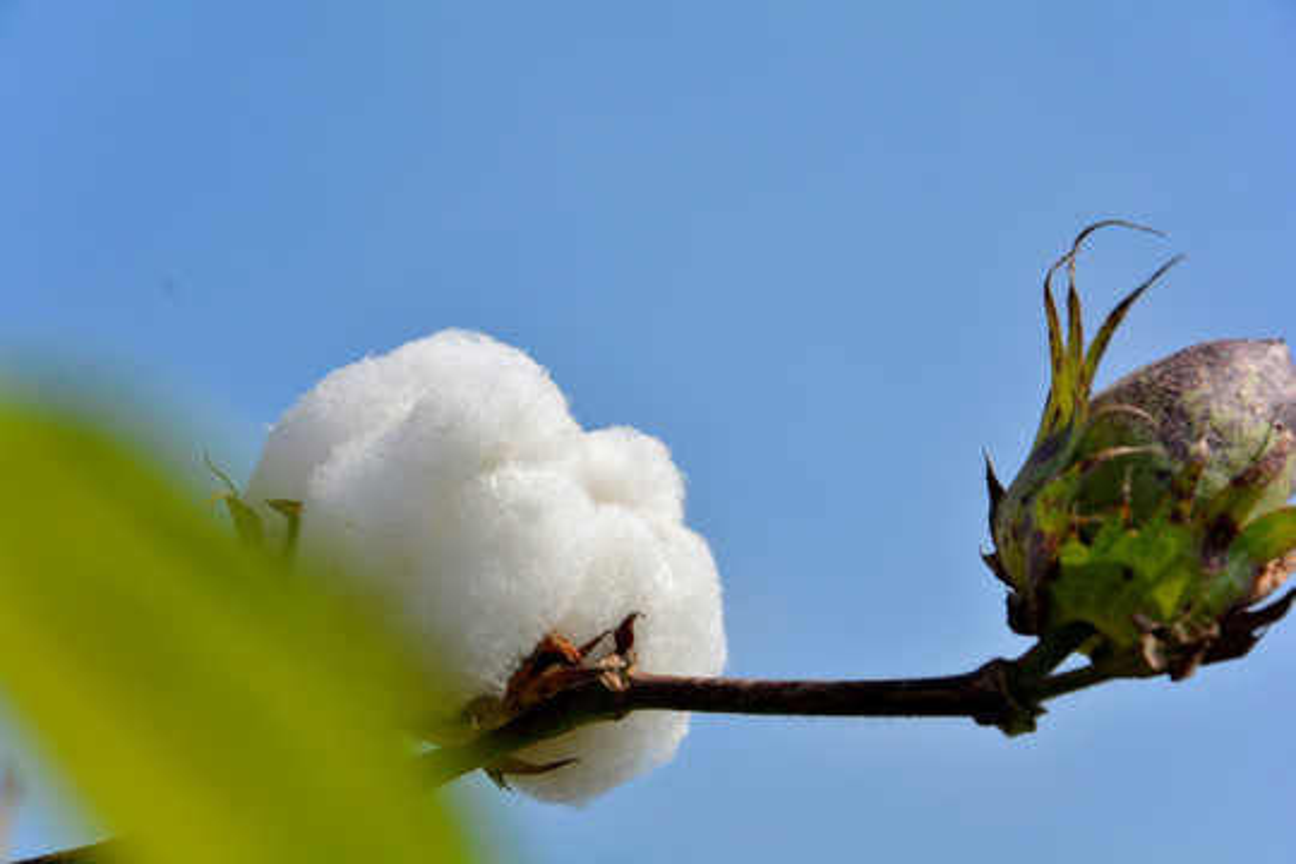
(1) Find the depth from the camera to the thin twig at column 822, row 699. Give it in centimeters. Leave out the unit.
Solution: 28.1
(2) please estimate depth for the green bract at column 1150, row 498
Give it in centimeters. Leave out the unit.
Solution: 29.2
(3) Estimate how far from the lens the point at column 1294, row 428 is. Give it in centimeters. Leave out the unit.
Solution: 30.2
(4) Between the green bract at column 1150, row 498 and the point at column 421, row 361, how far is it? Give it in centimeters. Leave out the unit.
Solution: 12.2
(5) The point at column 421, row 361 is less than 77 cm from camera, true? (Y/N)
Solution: Y
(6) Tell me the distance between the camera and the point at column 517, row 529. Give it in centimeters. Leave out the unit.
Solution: 31.7
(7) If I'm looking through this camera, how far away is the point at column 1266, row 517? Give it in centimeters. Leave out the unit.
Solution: 28.9
